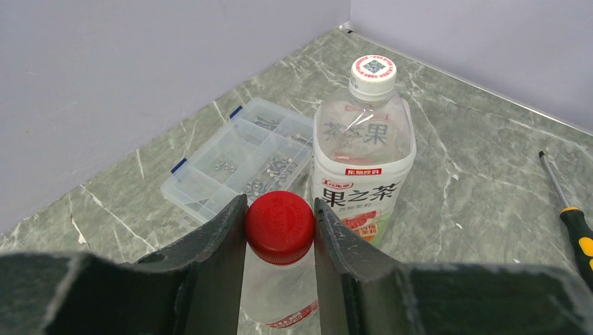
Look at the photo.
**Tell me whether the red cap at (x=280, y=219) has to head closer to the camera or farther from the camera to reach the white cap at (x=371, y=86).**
farther

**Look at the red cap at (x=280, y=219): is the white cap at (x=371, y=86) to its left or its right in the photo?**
right

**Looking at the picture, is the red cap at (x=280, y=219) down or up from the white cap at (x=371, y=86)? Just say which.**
down

